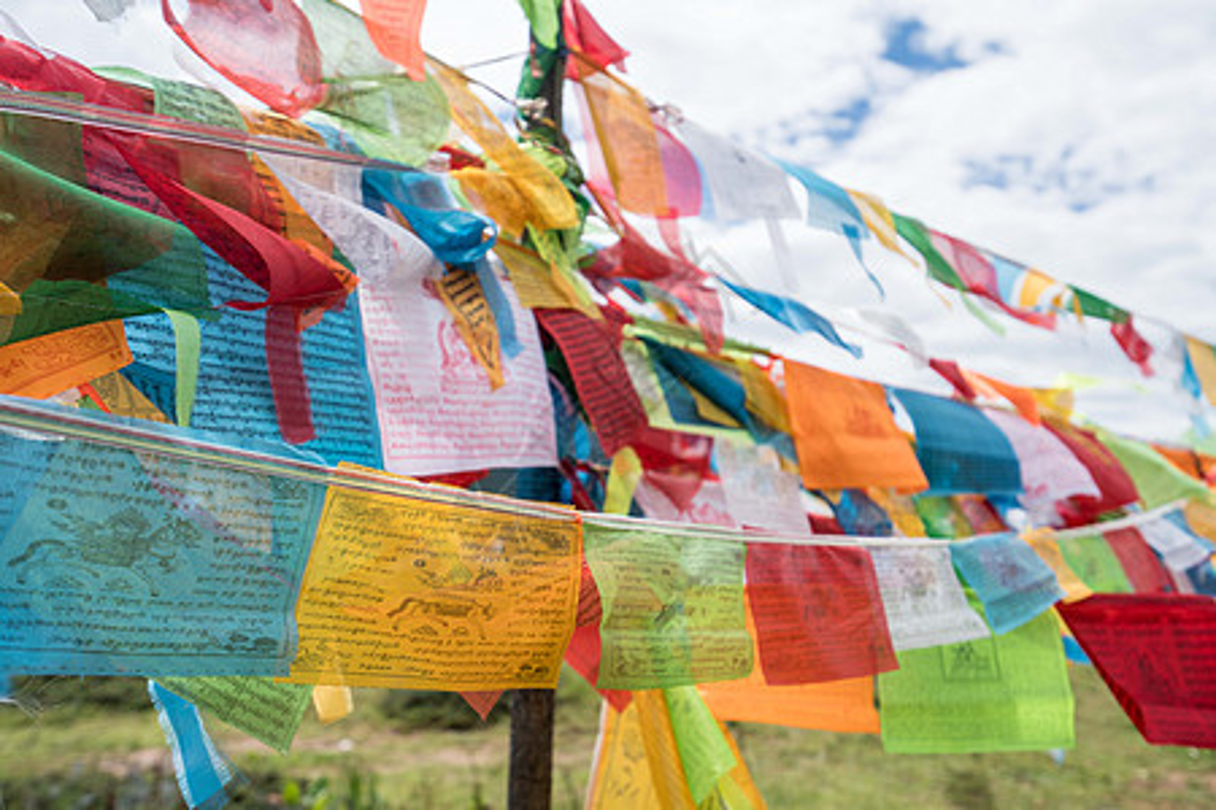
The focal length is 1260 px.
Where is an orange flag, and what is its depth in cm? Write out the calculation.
Location: (625, 141)
Opposite edges: (587, 63), (655, 214)
Apparent span = √((655 − 587)² + (214 − 63)²) = 166 px
Actual span ≈ 30.6 cm
Distance from the camera = focal length × actual span ÷ apparent span = 1260 × 30.6 ÷ 166 = 232.3 cm
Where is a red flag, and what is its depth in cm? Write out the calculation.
Location: (817, 614)
Opposite edges: (755, 546), (871, 673)
Apparent span = √((871 − 755)² + (673 − 546)²) = 172 px
Actual span ≈ 27.3 cm
Distance from the camera = focal length × actual span ÷ apparent span = 1260 × 27.3 ÷ 172 = 200.0 cm
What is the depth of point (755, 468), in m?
2.52
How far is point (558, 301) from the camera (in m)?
2.07
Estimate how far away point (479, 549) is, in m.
1.52
